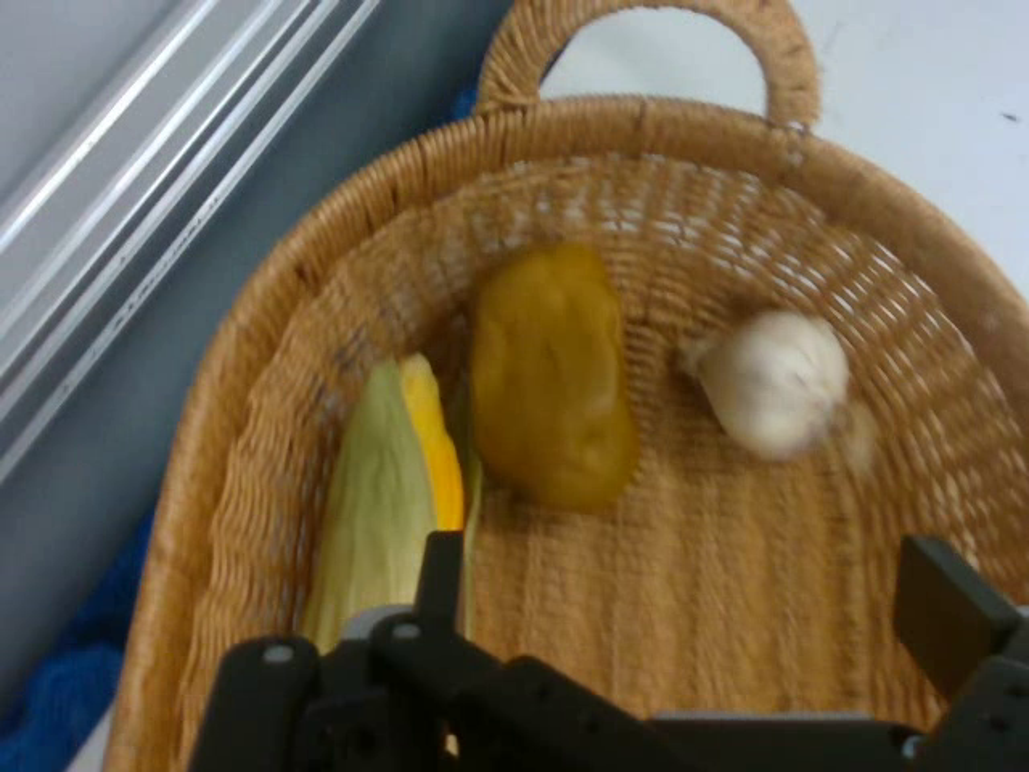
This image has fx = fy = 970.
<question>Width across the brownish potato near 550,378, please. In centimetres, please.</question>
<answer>About 5.0 centimetres.</answer>
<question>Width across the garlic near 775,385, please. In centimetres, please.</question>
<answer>About 4.7 centimetres.</answer>
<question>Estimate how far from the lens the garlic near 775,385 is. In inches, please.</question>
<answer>Approximately 12.4 inches.</answer>
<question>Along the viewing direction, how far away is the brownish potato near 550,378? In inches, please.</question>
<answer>It's about 12.0 inches away.</answer>
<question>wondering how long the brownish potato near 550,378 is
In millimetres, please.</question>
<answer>Estimated 88 millimetres.</answer>
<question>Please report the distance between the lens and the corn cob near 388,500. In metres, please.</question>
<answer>Somewhere near 0.287 metres.</answer>
